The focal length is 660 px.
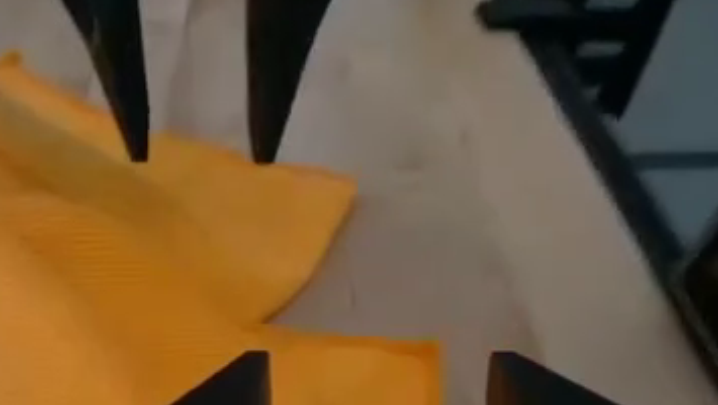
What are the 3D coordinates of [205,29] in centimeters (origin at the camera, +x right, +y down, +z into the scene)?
(-9.2, -10.2, 39.9)

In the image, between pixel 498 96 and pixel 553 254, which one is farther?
pixel 498 96

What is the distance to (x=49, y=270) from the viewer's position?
0.642 ft

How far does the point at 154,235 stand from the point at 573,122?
0.735 feet

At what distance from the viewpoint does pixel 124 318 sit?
0.20m

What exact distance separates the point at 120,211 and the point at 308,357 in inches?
3.52

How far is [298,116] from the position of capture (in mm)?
337

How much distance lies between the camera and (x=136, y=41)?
0.19 m

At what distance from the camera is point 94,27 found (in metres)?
0.19

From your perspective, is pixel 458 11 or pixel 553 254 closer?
pixel 553 254

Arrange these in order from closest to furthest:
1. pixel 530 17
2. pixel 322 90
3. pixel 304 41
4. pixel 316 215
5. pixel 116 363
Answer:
1. pixel 116 363
2. pixel 304 41
3. pixel 316 215
4. pixel 322 90
5. pixel 530 17

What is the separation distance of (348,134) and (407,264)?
0.09 m

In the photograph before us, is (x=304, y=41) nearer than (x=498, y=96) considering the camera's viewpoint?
Yes

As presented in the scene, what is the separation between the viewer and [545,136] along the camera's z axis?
339mm

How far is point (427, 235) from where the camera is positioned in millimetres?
277

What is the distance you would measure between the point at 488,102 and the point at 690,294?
15.7 centimetres

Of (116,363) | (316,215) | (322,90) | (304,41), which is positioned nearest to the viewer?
(116,363)

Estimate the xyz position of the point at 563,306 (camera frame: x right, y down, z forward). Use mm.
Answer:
(78, 40, 252)

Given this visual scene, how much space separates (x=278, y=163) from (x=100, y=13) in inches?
5.10

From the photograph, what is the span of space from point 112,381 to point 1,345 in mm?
33

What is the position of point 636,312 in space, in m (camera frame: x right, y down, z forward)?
(0.106, 0.043, 0.252)

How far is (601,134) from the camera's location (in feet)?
1.13

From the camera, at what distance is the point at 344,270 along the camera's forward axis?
25.9 centimetres
